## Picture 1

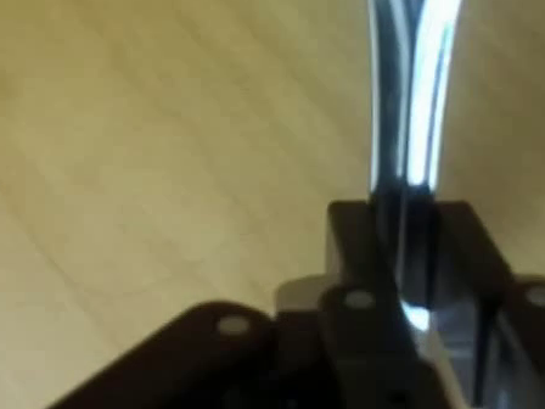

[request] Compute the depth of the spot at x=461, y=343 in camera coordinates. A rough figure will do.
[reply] 15 cm.
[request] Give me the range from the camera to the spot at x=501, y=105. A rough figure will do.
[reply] 18 cm.
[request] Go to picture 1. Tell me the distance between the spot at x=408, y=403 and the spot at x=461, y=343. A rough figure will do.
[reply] 5 cm.
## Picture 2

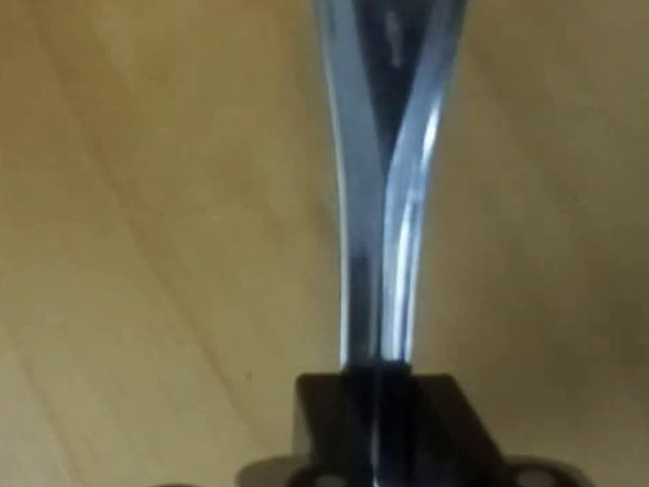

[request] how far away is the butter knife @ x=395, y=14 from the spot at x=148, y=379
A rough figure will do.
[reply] 11 cm.
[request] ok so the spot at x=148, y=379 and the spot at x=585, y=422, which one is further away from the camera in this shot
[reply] The spot at x=148, y=379.
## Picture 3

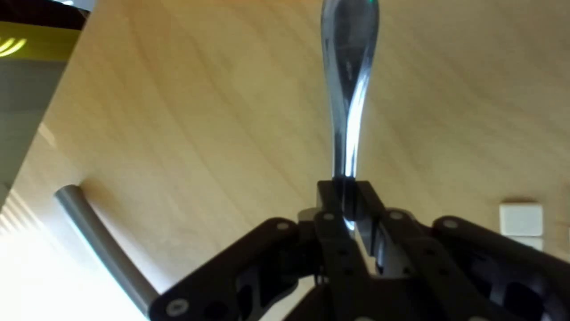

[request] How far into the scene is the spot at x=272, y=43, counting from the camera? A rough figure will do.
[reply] 21 cm.
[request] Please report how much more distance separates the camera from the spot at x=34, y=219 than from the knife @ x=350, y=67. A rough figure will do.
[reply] 23 cm.
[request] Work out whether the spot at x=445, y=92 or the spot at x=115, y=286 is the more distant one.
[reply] The spot at x=115, y=286.
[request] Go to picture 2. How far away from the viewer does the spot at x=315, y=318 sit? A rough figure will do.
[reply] 20 cm.
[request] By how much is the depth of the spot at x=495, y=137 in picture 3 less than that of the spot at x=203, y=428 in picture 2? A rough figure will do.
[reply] 4 cm.
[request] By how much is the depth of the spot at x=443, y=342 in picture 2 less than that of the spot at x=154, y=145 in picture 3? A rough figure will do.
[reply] 9 cm.
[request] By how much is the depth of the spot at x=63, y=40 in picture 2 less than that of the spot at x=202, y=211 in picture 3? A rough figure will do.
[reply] 5 cm.
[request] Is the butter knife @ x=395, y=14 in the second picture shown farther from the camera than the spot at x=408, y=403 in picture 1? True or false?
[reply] True.
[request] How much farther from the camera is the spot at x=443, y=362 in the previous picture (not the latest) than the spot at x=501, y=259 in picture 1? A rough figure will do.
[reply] 4 cm.
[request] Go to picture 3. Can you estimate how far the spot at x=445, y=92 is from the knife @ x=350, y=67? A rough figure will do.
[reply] 7 cm.
